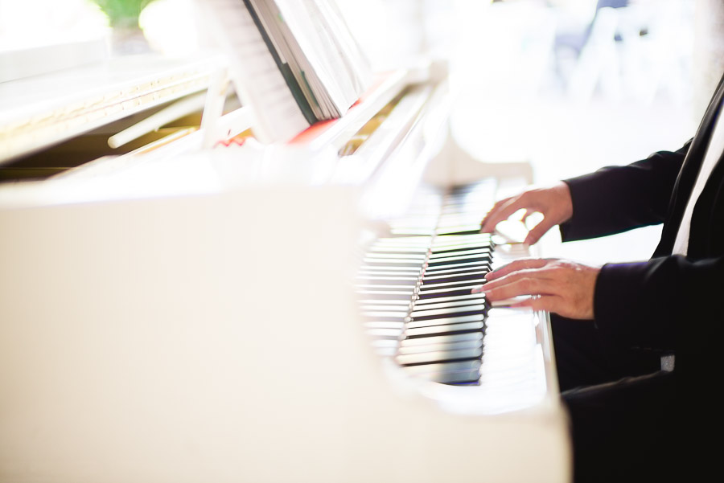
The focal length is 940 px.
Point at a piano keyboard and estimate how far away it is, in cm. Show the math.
Position in the image: (436, 288)
Endpoints: (431, 380), (442, 194)
Size in pixels = √((442 - 431)² + (380 - 194)²) = 186 px
Actual size ≈ 24.1 cm
Depth = focal length × actual size / size in pixels = 940 × 24.1 / 186 = 121.8 cm
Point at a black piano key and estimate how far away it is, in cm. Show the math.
Position in the image: (440, 356)
Endpoints: (396, 360), (482, 352)
Size in pixels = √((482 - 396)² + (360 - 352)²) = 86 px
Actual size ≈ 9.8 cm
Depth = focal length × actual size / size in pixels = 940 × 9.8 / 86 = 107.1 cm
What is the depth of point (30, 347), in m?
0.981
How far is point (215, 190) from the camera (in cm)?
91.5
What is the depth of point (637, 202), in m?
1.365
